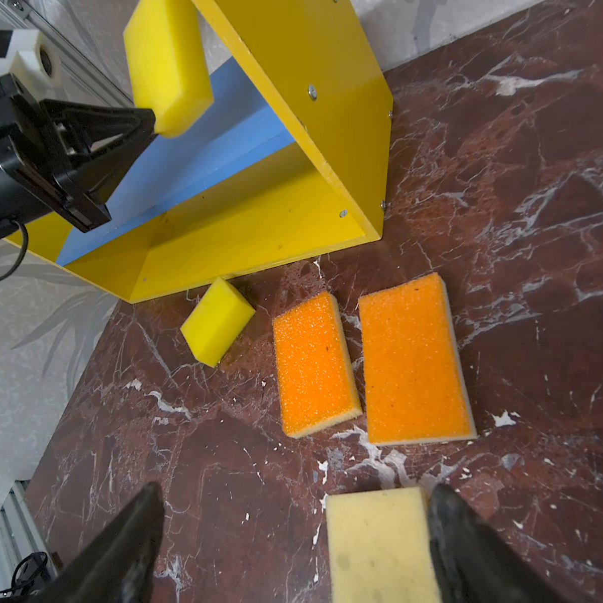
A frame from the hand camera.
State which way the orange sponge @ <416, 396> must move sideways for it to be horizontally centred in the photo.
left
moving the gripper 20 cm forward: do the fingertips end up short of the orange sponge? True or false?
false
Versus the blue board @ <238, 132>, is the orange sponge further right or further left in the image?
right
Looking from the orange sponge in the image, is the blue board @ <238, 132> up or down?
up
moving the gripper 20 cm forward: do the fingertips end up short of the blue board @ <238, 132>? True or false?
true
